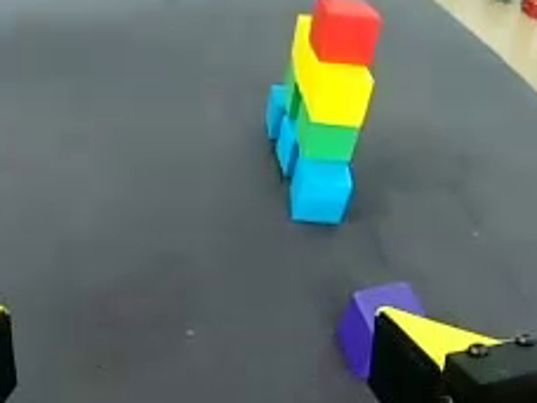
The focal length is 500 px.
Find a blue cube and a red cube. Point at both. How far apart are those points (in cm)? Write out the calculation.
Blue cube: pixel (323, 182), depth ≈ 27.7 cm
Red cube: pixel (345, 27), depth ≈ 25.3 cm
Difference across the image ≈ 8.4 cm
Depth difference = 27.7 - 25.3 = 2.4 cm
Total distance = √(difference across the image² + depth difference²) = √(8.4² + 2.4²) = 8.7 cm
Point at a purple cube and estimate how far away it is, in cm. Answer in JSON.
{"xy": [354, 333], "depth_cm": 20.5}
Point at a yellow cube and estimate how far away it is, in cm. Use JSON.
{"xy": [333, 88], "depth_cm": 26.0}
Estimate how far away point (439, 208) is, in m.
0.310
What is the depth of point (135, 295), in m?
0.234
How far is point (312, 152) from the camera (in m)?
0.282
